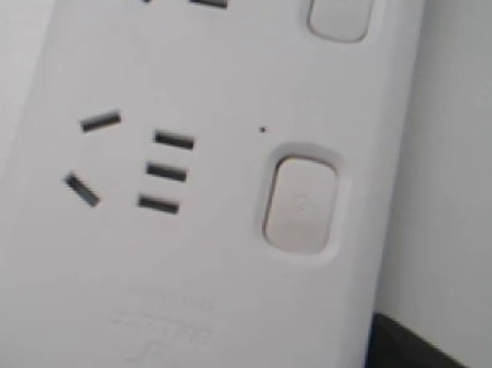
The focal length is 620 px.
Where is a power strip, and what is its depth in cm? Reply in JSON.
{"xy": [172, 261], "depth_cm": 10.8}
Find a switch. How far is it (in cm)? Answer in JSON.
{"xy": [301, 204], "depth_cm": 11.2}
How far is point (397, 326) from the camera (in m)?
0.110
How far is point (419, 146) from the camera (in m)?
0.144
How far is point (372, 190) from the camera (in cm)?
11.3
